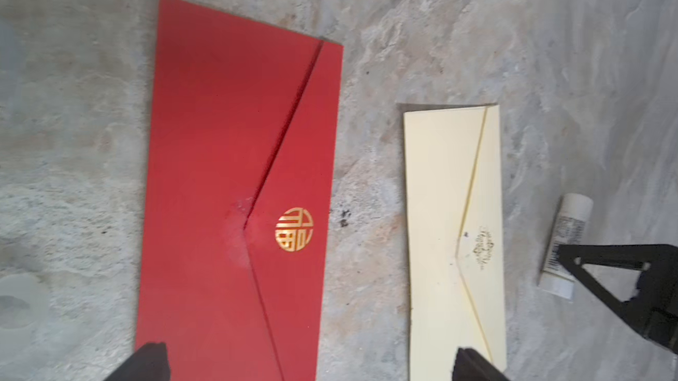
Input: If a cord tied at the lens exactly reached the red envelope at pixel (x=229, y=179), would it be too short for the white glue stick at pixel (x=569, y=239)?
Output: Yes.
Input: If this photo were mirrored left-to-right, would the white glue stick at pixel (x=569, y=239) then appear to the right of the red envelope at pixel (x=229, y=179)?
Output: No.
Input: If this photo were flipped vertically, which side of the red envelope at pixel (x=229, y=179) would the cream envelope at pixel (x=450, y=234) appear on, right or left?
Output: Right.
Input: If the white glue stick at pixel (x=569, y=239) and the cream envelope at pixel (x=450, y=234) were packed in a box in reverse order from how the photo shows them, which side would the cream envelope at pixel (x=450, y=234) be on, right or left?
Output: Right.
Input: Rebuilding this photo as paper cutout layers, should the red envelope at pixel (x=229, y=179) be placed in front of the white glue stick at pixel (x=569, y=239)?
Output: Yes.
